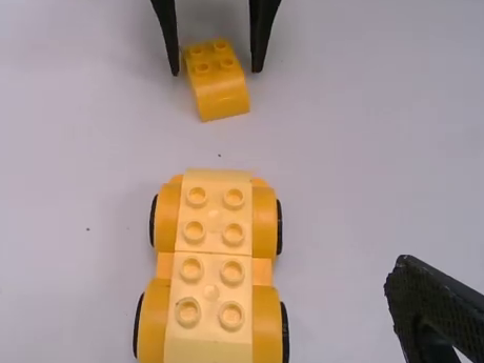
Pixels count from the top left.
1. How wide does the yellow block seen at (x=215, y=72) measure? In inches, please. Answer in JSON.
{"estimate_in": 1.3}
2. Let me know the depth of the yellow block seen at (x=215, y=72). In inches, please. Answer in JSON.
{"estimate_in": 10.0}
